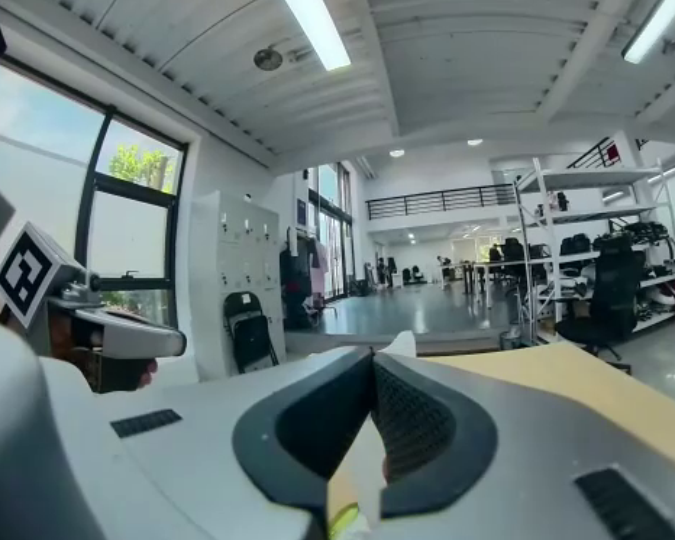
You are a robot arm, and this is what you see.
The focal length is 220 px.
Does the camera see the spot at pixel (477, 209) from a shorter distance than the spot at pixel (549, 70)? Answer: No
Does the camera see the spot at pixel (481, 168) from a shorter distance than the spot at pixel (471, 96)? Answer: No
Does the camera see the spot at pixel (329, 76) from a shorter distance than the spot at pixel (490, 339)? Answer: Yes
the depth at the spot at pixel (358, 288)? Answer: About 4.42m
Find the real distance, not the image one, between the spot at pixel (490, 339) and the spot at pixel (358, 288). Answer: About 2.79m
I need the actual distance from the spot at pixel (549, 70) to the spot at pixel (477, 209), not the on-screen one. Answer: About 2.96m
